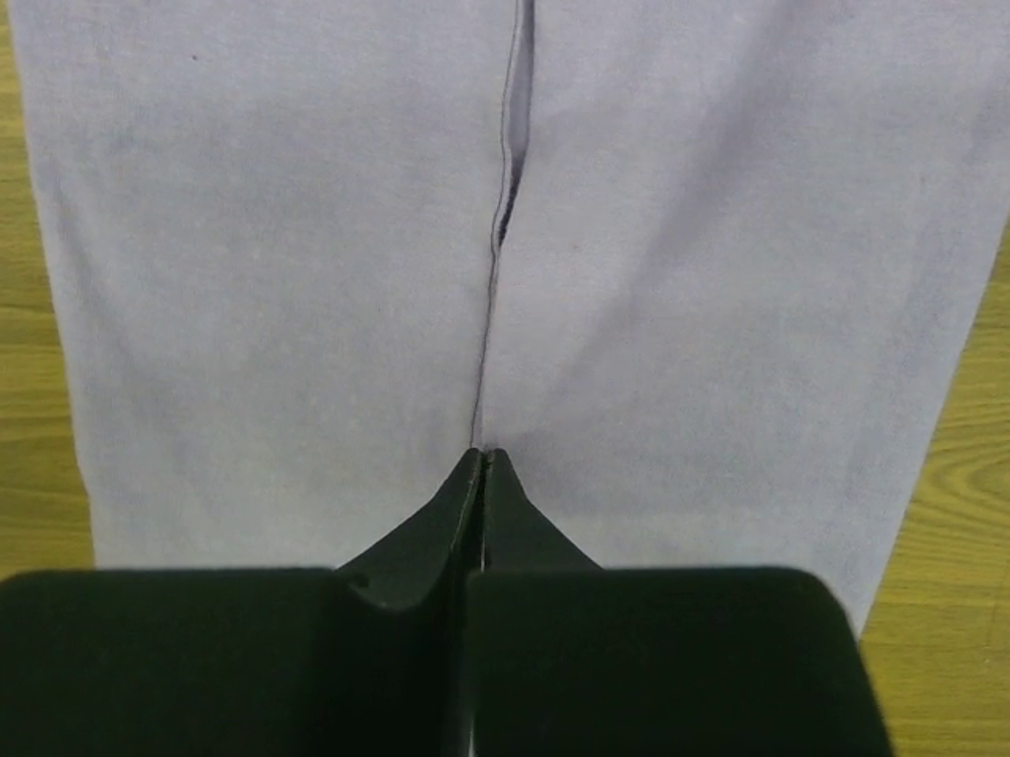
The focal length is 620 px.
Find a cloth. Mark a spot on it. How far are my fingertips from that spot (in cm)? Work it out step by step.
Where the fingertips would meet: at (484, 463), depth: about 14.9 cm
Cloth: at (706, 335), depth: about 15.9 cm
Forward = object depth - fingertip depth = 15.9 - 14.9 = 1.0 cm
Right of the fingertips: about 5.7 cm
Down from the fingertips: about -3.2 cm
Distance = sqrt(forward^2 + right^2 + down^2) = sqrt(1.0^2 + 5.7^2 + (-3.2)^2) = 6.6 cm
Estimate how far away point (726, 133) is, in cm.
14.1
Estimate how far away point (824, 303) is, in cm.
15.6
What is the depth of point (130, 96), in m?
0.144
